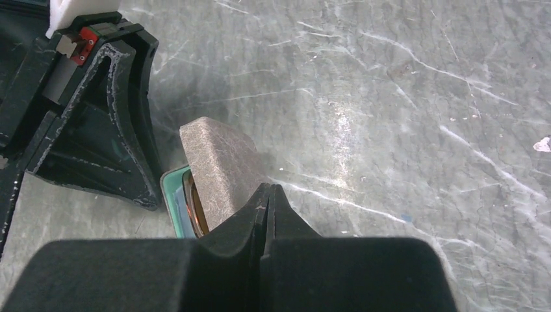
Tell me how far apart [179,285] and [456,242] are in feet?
0.71

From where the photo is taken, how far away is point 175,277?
0.101 feet

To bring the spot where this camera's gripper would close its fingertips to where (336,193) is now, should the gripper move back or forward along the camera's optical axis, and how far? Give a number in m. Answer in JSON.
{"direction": "forward", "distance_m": 0.066}

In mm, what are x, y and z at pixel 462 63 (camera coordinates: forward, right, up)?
(223, 145, 73)

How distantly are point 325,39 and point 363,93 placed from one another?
2.38 inches

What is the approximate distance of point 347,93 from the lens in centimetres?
23.1

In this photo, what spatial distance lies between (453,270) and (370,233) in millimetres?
59

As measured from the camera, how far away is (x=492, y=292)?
0.18 m

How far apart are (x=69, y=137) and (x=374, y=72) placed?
226 mm

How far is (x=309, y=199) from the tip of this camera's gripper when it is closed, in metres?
0.07

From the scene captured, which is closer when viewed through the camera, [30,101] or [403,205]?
[30,101]

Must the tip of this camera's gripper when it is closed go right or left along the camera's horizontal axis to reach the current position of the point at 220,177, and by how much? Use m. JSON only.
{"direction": "left", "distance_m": 0.025}

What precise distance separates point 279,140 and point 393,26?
0.14 meters

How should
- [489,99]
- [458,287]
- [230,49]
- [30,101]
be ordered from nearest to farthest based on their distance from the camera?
[30,101]
[458,287]
[489,99]
[230,49]

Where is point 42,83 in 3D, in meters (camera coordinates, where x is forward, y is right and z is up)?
(0.143, -0.122, 0.037)

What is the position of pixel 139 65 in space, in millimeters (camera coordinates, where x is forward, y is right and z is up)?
(187, -95, 59)

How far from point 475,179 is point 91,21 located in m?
0.27

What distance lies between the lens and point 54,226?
9.65 inches

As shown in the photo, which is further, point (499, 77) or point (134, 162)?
point (499, 77)

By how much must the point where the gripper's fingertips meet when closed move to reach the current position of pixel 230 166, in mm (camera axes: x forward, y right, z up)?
(8, -22, 12)

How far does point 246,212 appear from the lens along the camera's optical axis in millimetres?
102

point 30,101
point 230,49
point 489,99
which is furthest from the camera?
point 230,49

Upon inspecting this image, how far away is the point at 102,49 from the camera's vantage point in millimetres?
143

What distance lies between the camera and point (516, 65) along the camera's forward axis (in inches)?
8.50

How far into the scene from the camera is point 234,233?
82 mm

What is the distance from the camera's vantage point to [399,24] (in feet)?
0.78
